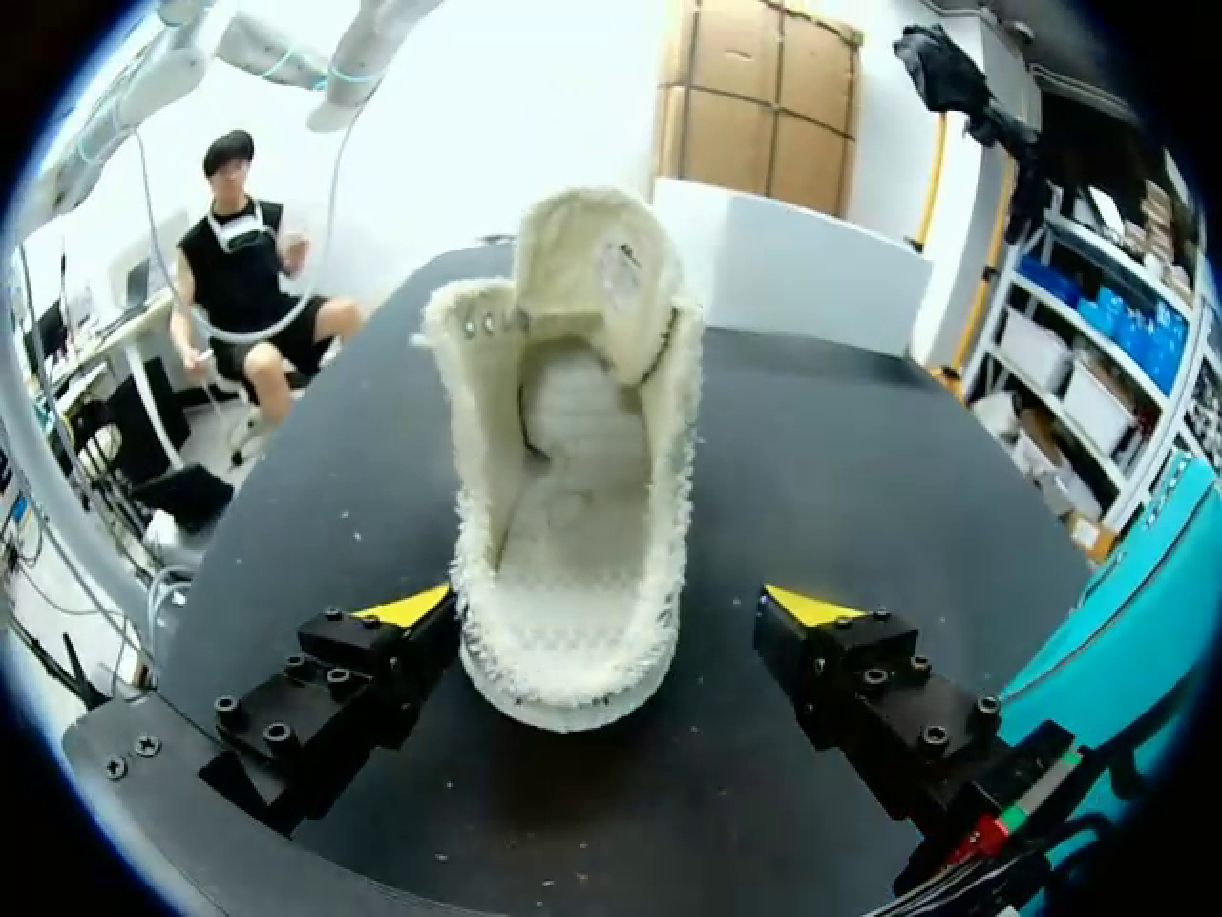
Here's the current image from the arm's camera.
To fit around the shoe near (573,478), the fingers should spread 3 inches.
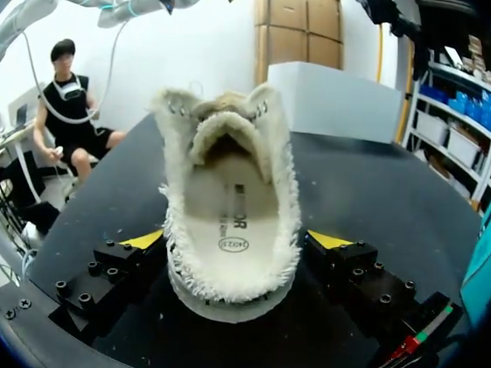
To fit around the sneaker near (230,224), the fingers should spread 3 inches.
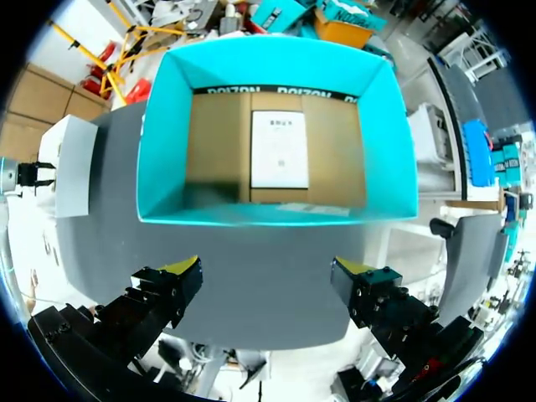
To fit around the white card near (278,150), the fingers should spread 4 inches.
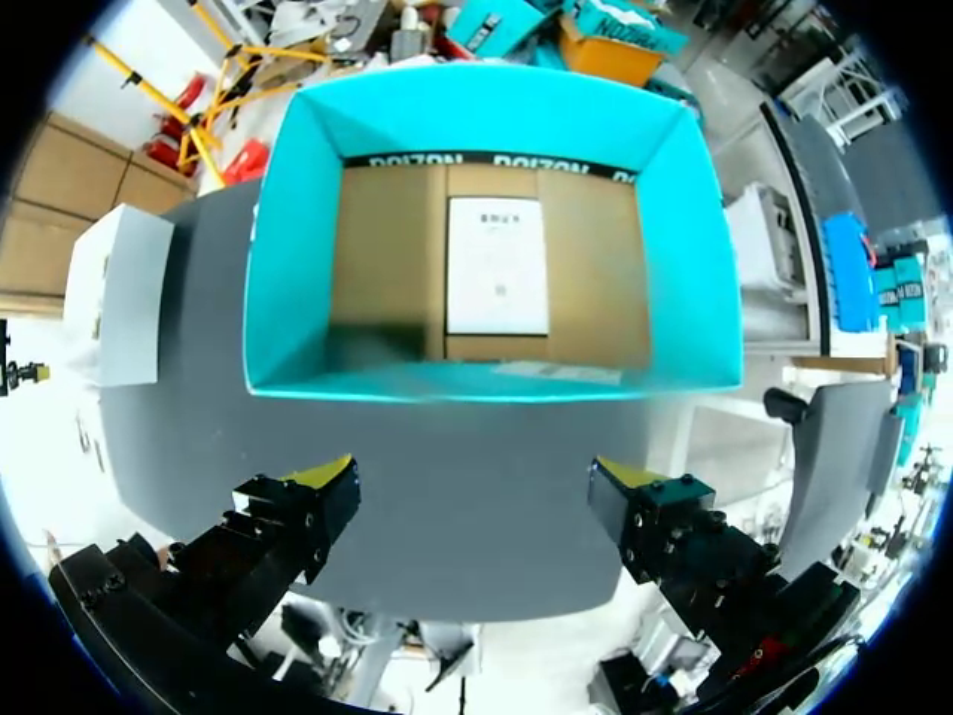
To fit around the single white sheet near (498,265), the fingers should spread 4 inches.
